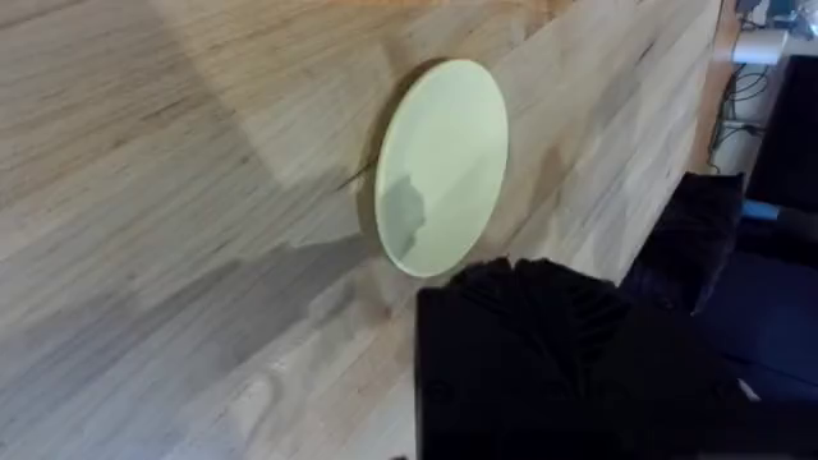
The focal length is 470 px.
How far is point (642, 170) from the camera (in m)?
0.60
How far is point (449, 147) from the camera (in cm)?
24.9
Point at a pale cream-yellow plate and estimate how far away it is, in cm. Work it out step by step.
Pixel: (444, 148)
Edge pixels: (419, 276), (462, 60)
Span in pixels = √((462 − 419)² + (276 − 60)²) = 220 px
Physical span ≈ 11.4 cm
Depth = focal length × physical span / span in pixels = 470 × 11.4 / 220 = 24.4 cm
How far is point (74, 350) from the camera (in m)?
0.14
